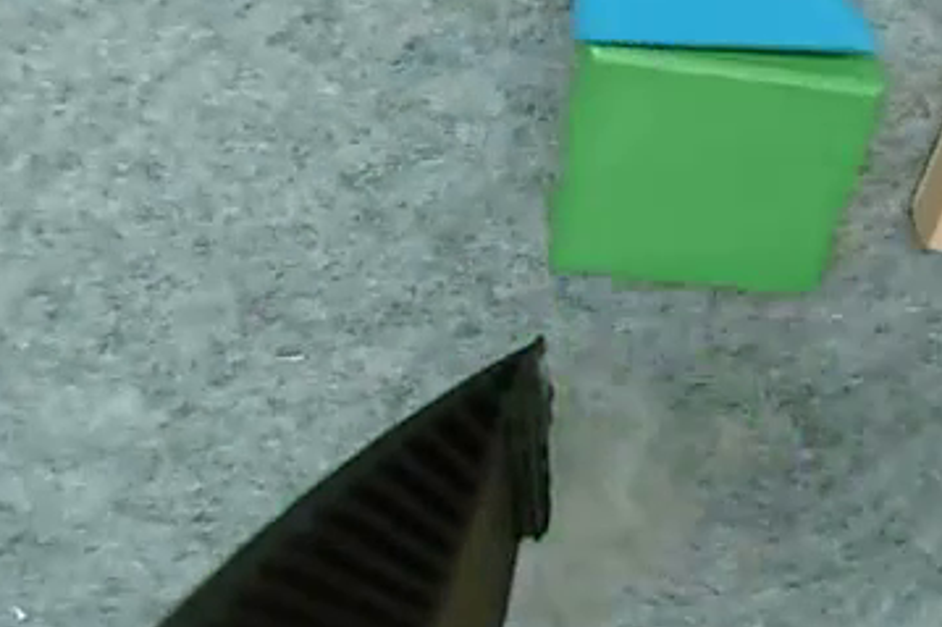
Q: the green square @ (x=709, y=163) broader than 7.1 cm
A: no
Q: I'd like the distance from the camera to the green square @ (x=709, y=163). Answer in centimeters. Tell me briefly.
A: Depth: 14.0 cm.
